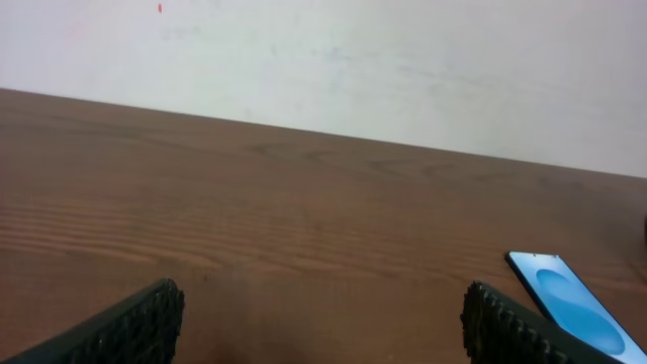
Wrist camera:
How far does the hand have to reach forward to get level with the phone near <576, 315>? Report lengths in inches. 6.5 inches more.
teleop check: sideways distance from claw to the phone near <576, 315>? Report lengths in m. My estimate is 0.254 metres to the right.
